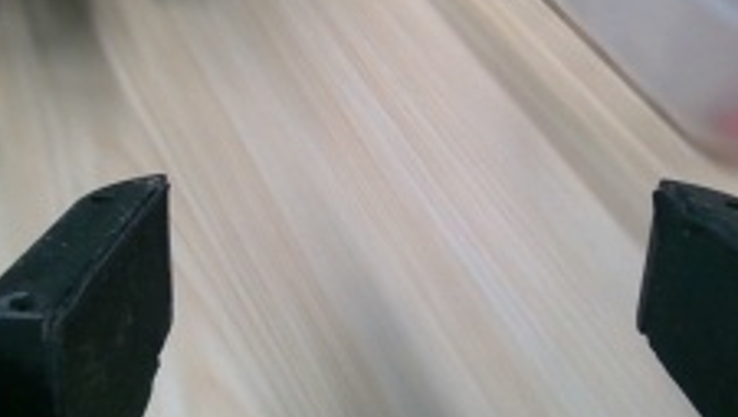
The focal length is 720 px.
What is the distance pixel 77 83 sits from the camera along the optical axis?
229 mm

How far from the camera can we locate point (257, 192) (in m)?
0.198

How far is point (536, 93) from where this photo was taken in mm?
207

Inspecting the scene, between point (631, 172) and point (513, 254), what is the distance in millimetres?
40

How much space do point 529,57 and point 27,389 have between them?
0.594 feet

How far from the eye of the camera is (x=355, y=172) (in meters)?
0.198

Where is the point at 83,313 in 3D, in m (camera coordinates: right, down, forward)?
(-0.028, 0.010, 0.069)

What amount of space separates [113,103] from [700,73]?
0.168 m

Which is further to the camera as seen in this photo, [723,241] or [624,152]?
[624,152]

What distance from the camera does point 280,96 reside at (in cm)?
21.7

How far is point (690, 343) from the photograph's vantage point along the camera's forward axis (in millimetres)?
91

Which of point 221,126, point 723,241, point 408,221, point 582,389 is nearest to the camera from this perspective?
point 723,241

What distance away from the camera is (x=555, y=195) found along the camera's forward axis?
0.617ft

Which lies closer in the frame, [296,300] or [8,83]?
[296,300]

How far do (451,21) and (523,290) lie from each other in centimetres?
9.6

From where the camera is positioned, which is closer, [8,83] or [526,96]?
[526,96]

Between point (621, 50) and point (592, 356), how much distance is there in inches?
3.30

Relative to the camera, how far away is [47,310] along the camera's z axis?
64 mm

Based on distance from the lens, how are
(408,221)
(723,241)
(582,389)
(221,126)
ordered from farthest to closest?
1. (221,126)
2. (408,221)
3. (582,389)
4. (723,241)

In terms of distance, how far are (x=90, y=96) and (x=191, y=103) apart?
1.41 inches

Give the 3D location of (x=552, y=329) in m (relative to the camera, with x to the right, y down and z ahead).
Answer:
(0.042, 0.028, 0.168)

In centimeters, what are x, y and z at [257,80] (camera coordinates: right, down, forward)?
(-3.5, -4.0, 22.1)

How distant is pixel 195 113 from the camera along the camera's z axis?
0.216 m
